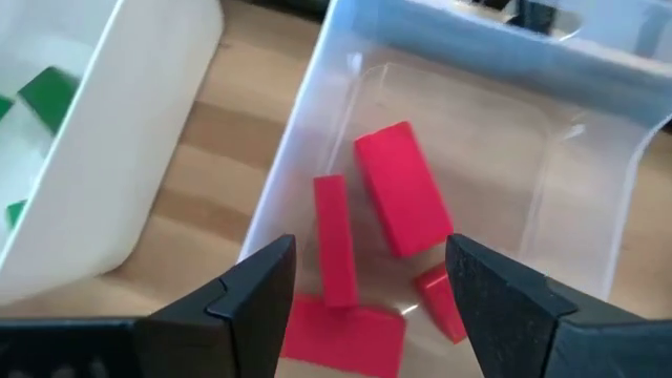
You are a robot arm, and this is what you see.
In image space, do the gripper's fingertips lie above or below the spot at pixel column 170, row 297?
above
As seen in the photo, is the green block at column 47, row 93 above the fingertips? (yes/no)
yes
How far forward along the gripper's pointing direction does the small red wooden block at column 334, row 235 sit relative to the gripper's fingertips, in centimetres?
4.5 centimetres
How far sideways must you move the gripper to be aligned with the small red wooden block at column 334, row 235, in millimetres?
14 millimetres left
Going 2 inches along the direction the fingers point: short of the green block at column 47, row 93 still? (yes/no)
yes
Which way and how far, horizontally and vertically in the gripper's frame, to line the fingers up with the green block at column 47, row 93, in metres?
0.171 metres left; 0.040 metres up
